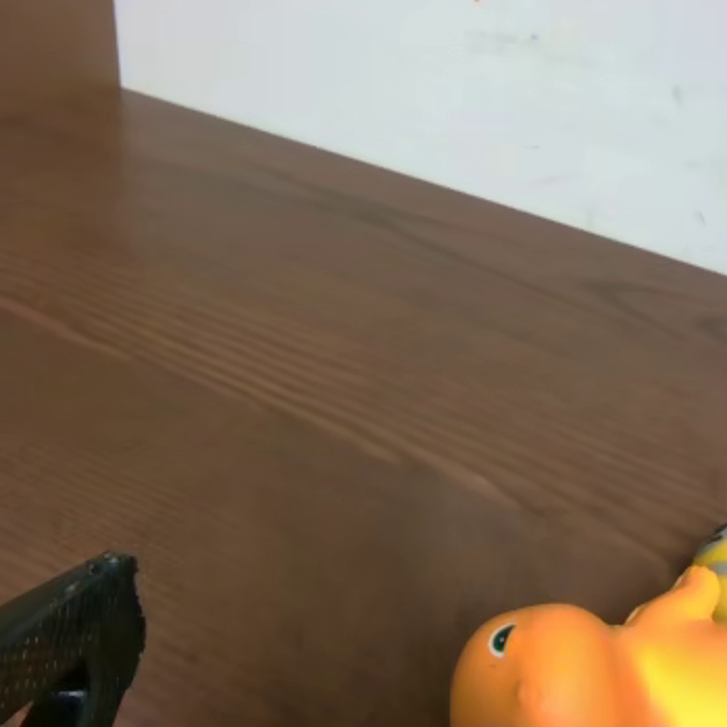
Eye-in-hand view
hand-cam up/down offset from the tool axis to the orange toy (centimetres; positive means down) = 9.7
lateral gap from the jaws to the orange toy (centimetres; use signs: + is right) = 3.1
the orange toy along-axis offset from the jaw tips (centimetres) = 6.5
